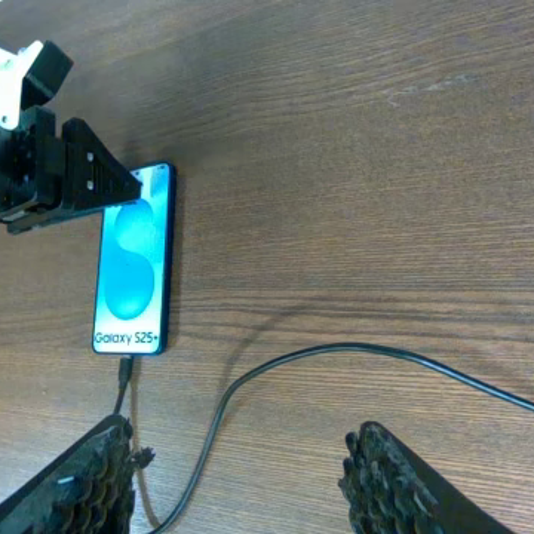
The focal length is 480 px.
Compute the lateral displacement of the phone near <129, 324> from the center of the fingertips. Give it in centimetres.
9.5 centimetres left.

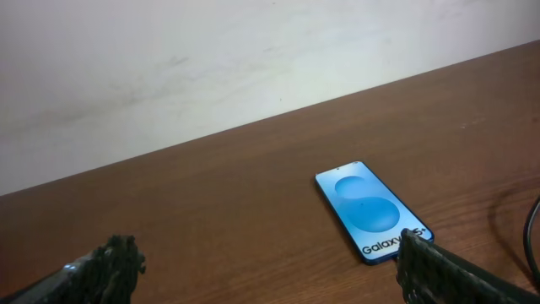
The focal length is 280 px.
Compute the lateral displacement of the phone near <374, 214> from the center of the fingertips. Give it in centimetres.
11.8 centimetres right.

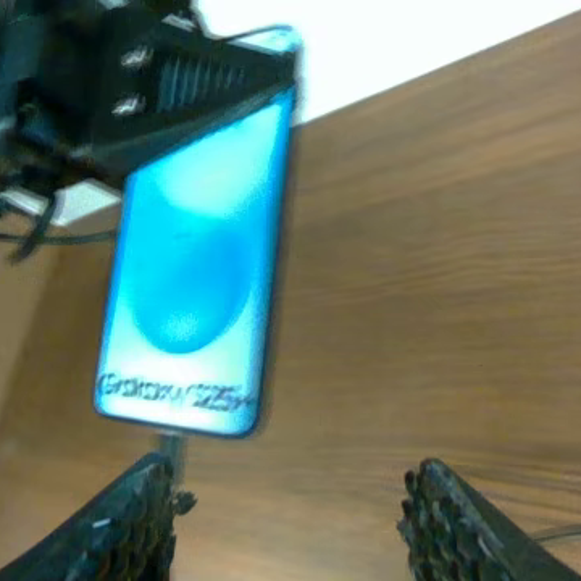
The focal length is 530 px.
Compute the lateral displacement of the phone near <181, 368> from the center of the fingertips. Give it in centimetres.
4.3 centimetres left.

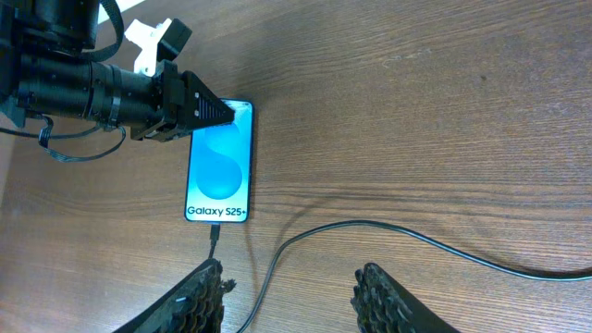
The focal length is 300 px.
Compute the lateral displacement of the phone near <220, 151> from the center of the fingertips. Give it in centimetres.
9.2 centimetres left.

